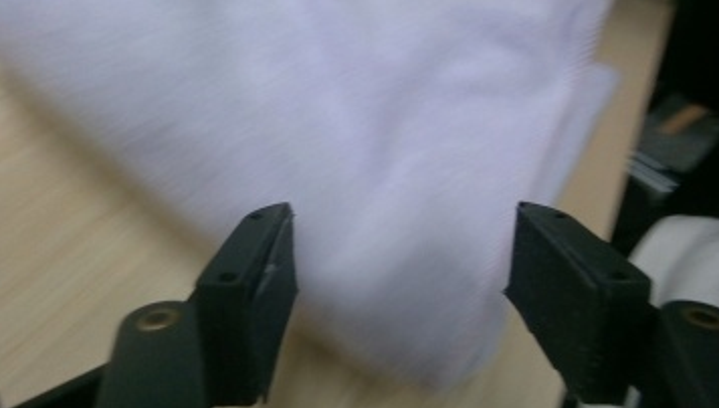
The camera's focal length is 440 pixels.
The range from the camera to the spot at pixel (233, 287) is 0.07 metres.
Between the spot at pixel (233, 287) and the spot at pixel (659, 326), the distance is 0.06 metres.
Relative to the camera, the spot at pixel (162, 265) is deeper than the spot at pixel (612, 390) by 0.06 metres.
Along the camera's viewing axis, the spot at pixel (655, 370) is 0.06 metres out.
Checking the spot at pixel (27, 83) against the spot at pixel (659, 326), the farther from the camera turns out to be the spot at pixel (27, 83).
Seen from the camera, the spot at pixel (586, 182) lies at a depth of 0.19 metres.
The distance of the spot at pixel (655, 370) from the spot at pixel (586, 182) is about 0.14 metres.
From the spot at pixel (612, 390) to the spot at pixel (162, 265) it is 0.12 metres.
